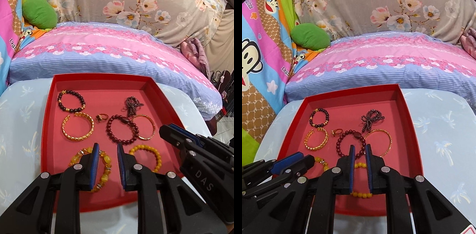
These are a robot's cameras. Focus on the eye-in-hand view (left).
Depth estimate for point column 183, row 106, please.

It's 320 mm away.

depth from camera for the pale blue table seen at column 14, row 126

Depth: 153 mm.

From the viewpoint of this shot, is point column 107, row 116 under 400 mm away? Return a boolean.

True

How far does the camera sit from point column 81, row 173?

I'd say 72 mm.

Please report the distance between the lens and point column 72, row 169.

I'd estimate 71 mm.

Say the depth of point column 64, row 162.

Somewhere near 149 mm.

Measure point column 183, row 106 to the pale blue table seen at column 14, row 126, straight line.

Just about 467 mm.

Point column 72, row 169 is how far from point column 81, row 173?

They're about 8 mm apart.

